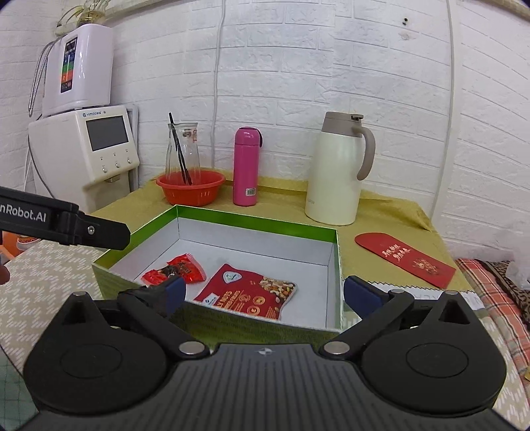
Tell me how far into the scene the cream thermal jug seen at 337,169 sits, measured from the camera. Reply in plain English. The distance between the lens and the cream thermal jug seen at 337,169 is 52.8 centimetres.
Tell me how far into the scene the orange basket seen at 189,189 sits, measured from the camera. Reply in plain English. The distance between the lens and the orange basket seen at 189,189 is 56.5 centimetres.
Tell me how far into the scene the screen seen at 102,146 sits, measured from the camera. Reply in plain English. The distance between the lens and the screen seen at 102,146 is 59.5 centimetres.
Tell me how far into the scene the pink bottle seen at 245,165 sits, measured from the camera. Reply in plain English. The distance between the lens and the pink bottle seen at 245,165 is 61.0 centimetres.
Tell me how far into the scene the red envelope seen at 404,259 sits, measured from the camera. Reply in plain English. The distance between the lens and the red envelope seen at 404,259 is 42.7 centimetres.
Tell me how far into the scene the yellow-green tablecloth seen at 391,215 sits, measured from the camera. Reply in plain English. The distance between the lens and the yellow-green tablecloth seen at 391,215 is 61.4 centimetres.
